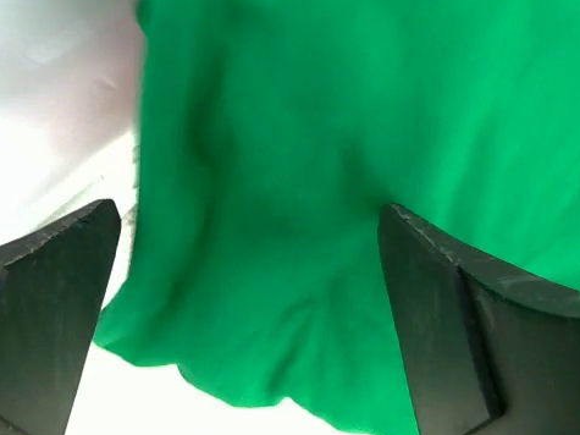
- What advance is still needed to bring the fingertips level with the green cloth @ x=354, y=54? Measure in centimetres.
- Around 5.5 cm
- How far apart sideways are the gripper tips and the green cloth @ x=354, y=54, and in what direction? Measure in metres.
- Right: 0.037 m
